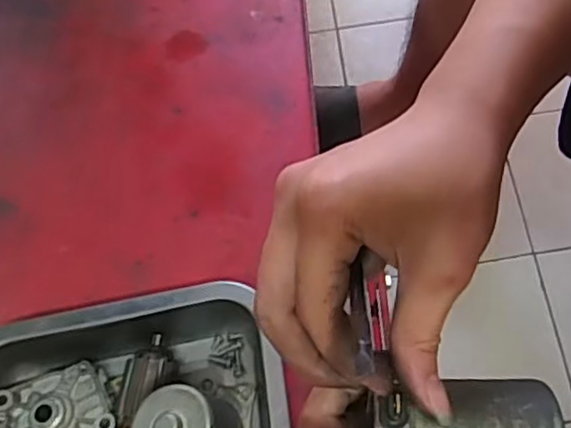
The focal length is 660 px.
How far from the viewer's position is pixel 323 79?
3.094 ft

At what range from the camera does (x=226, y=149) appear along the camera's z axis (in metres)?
0.55

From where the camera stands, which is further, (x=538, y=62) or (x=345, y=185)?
(x=538, y=62)

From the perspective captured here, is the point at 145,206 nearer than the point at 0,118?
Yes

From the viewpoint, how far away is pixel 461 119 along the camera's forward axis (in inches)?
10.45

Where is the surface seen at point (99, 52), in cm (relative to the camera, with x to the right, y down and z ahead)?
(-16.4, -14.7, 61.1)

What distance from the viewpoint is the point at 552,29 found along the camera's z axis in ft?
0.93

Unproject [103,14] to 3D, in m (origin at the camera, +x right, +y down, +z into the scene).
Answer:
(-0.166, -0.187, 0.629)

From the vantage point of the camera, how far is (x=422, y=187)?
25.2 centimetres

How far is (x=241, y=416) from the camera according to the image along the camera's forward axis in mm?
467

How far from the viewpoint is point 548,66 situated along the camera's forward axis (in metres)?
0.29

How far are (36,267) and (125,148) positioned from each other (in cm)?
11.4

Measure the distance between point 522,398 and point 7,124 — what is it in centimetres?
48.6

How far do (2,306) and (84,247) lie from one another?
0.225 feet

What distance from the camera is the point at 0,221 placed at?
55.9 centimetres

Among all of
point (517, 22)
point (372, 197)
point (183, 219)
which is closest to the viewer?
point (372, 197)

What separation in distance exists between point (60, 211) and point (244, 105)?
0.549ft

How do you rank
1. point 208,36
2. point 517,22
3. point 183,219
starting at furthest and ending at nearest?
point 208,36 → point 183,219 → point 517,22

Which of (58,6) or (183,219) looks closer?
(183,219)

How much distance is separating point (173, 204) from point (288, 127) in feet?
0.36

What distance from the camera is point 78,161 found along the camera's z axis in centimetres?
57.4

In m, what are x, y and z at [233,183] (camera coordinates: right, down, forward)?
(-0.039, -0.026, 0.538)

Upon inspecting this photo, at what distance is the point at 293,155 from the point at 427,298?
0.28 m
